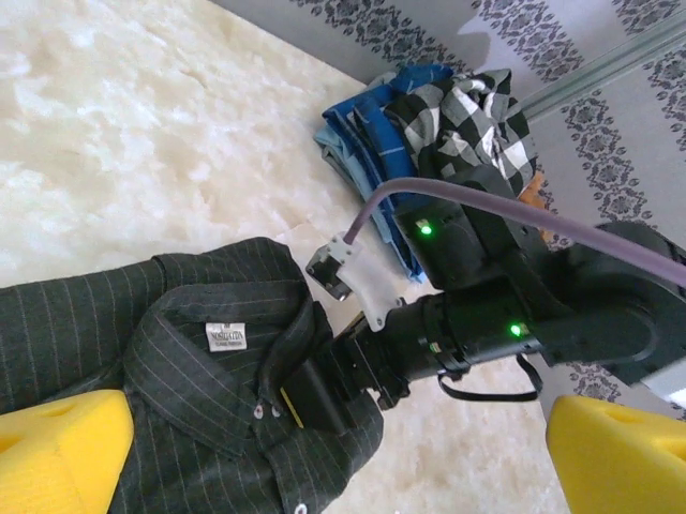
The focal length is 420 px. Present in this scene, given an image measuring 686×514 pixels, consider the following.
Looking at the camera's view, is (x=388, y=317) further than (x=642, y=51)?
No

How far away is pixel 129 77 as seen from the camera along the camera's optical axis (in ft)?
1.176

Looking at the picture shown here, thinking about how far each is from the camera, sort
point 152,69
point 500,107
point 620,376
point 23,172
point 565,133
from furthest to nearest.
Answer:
1. point 565,133
2. point 500,107
3. point 152,69
4. point 23,172
5. point 620,376

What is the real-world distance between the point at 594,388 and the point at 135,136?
778 mm

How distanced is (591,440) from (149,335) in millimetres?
239

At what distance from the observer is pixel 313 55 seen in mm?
578

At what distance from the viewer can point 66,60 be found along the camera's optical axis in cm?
32.5

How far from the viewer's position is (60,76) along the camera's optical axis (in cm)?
31.7

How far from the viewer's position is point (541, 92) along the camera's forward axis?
0.785 metres

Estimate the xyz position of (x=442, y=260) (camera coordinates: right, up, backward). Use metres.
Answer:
(0.065, 0.000, -0.258)

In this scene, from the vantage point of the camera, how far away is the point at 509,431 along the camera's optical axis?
0.618 meters

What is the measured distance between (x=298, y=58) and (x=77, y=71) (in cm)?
28.8

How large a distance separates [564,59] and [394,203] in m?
0.484

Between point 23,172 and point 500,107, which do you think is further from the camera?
point 500,107

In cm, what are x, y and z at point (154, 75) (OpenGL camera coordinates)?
(-16.4, 16.7, -37.8)

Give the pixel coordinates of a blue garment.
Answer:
[358, 129]

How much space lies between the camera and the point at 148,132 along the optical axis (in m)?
0.355

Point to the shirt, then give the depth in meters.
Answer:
[194, 375], 0.268 meters

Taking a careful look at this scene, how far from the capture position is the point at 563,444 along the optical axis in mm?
89
